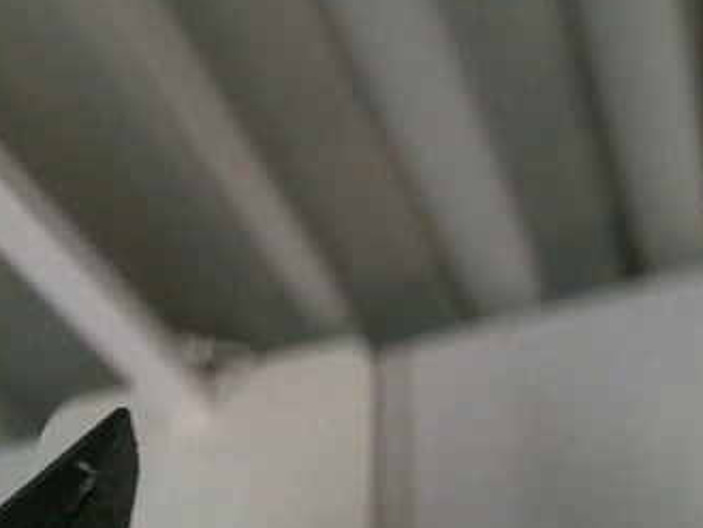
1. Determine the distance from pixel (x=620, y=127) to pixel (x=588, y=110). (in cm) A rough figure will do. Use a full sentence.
Taking depth into account, pixel (x=620, y=127) and pixel (x=588, y=110) are 2 cm apart.
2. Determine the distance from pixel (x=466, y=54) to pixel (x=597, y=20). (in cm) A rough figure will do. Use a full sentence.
Taking depth into account, pixel (x=466, y=54) and pixel (x=597, y=20) are 6 cm apart.
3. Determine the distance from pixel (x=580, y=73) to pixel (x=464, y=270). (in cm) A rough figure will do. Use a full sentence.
Taking depth into account, pixel (x=580, y=73) and pixel (x=464, y=270) are 13 cm apart.
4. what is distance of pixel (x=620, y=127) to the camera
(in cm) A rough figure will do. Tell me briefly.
Pixel (x=620, y=127) lies at roughly 43 cm from the camera.
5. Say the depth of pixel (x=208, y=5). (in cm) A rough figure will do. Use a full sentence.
From the viewpoint of this photo, pixel (x=208, y=5) is 38 cm away.
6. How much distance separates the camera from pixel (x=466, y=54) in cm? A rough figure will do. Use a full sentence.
From where the picture was taken, pixel (x=466, y=54) is about 39 cm away.
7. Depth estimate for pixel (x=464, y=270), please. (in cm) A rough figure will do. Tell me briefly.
The photo places pixel (x=464, y=270) at a depth of 48 cm.
